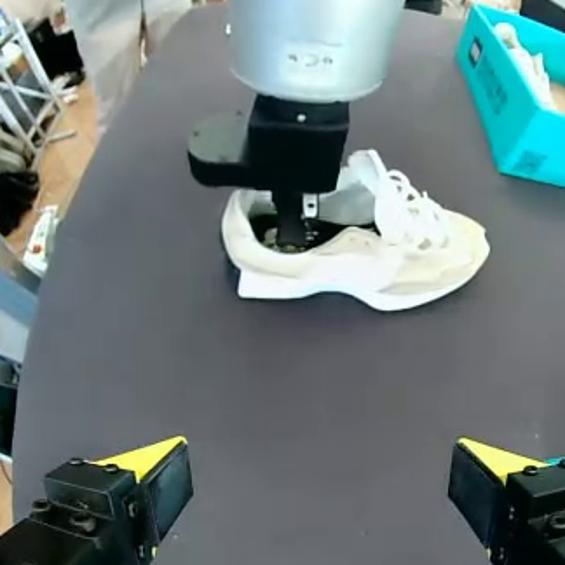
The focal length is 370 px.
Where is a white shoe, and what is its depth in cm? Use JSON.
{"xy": [424, 253], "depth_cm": 34.6}
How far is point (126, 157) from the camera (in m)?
0.471
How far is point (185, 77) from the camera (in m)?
0.543
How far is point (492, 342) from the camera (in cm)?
39.2
